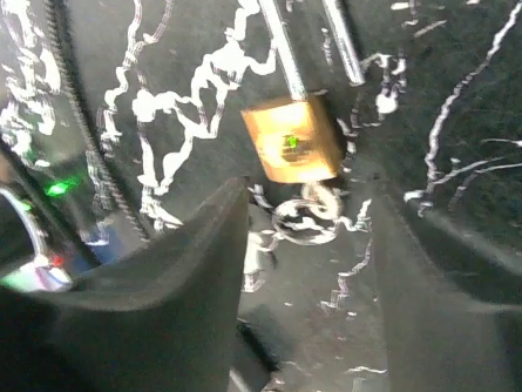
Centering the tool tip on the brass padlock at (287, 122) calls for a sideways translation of 0.6 centimetres left.
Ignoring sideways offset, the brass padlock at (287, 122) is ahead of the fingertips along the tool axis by 2.0 centimetres.
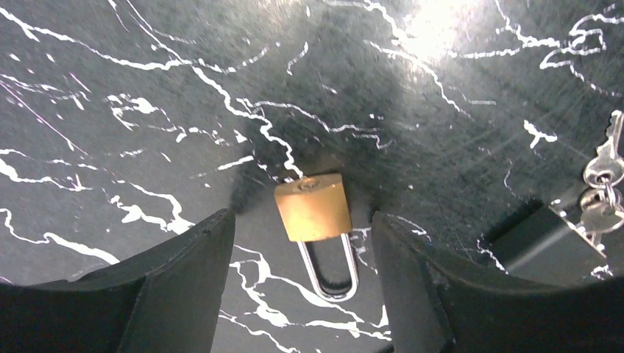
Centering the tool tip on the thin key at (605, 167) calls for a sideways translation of 12.9 centimetres right.
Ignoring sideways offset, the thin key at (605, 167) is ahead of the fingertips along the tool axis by 0.7 centimetres.
